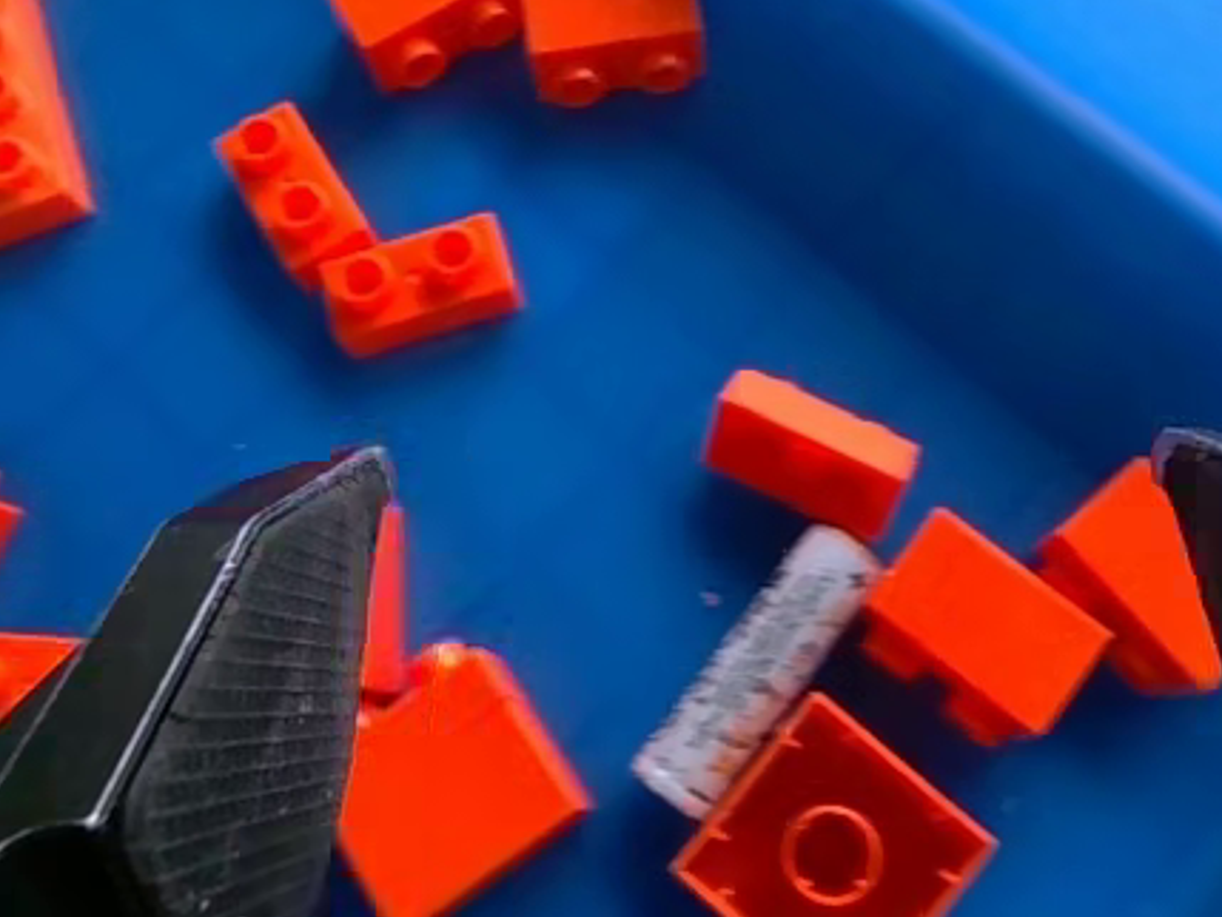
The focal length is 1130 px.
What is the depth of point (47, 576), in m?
0.179
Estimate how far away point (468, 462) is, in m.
0.182
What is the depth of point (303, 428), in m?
0.185
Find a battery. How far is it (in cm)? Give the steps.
Position in the image: (804, 608)
Edges: (663, 795), (856, 541)
Size in the image = √((856 - 663)² + (795 - 541)²) = 319 px
True size ≈ 4.4 cm
Depth = focal length · true size / size in the image = 1130 · 4.4 / 319 = 15.6 cm
